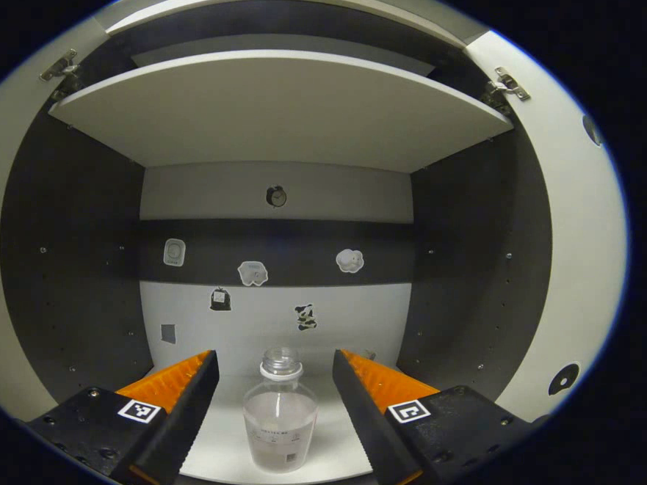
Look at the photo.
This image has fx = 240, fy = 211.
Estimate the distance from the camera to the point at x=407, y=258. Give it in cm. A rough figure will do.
39 cm
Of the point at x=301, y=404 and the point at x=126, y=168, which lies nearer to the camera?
The point at x=301, y=404
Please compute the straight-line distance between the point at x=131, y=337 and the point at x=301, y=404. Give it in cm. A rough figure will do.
30 cm
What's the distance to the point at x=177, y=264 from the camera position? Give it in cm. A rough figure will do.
30 cm
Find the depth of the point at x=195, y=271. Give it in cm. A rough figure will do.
31 cm
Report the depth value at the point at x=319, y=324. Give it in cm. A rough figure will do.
35 cm
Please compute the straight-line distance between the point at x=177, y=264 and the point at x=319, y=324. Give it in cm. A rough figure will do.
25 cm
